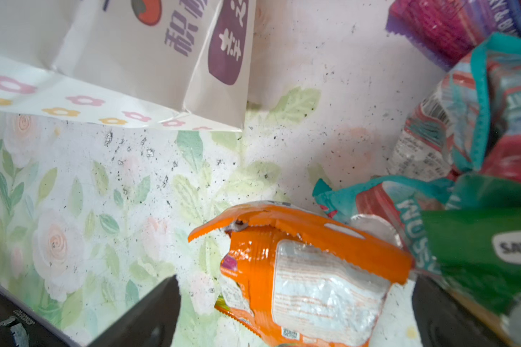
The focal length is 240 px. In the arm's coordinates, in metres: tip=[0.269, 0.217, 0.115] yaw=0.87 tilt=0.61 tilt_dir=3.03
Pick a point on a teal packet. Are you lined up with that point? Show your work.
Teal packet: pixel (515, 113)
Spot straight below the gripper: (310, 267)
Offset right in the image ≈ 0.079 m
Offset up in the image ≈ 0.064 m
Image right, in the arm's axes = (cos(yaw), sin(yaw)) = (cos(0.87), sin(0.87)) = (0.645, 0.764)
Image up, in the arm's axes = (-sin(yaw), cos(yaw)) = (-0.764, 0.645)
Move = offset right × image right + offset up × image up = 0.079 × (0.645, 0.764) + 0.064 × (-0.764, 0.645) = (0.002, 0.102) m
New position = tip + move = (0.269, 0.217) + (0.002, 0.102) = (0.271, 0.319) m
Length of the move = √(0.002² + 0.102²) = 0.102 m
Lined up (within 0.02 m)? 0.102 ≥ 0.02, so no
